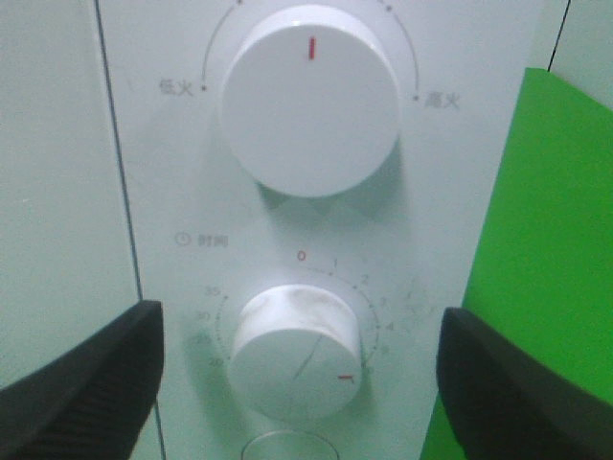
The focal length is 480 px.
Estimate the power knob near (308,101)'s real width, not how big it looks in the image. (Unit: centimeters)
3.4cm.
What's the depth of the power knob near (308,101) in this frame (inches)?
3.6in.
